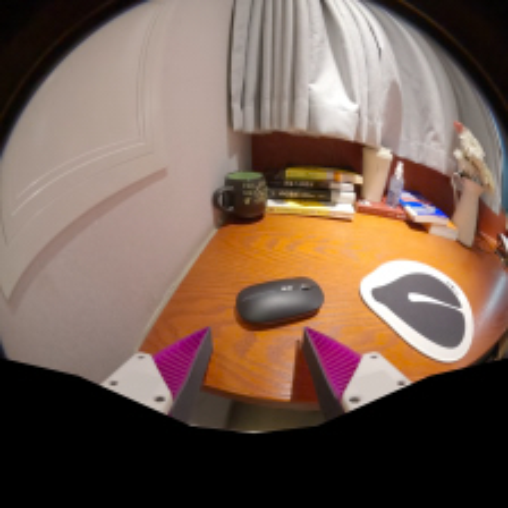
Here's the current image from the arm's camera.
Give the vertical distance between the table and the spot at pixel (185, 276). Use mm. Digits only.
0
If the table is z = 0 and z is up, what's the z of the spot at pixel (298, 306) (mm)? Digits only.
22
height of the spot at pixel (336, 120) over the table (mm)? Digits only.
231
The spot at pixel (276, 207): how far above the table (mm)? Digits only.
18
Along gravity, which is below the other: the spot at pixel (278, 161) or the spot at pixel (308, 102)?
spot at pixel (278, 161)
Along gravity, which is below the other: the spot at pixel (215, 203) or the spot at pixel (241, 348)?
spot at pixel (241, 348)
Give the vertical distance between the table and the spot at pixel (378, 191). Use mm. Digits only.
59
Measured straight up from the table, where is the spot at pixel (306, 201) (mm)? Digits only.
27
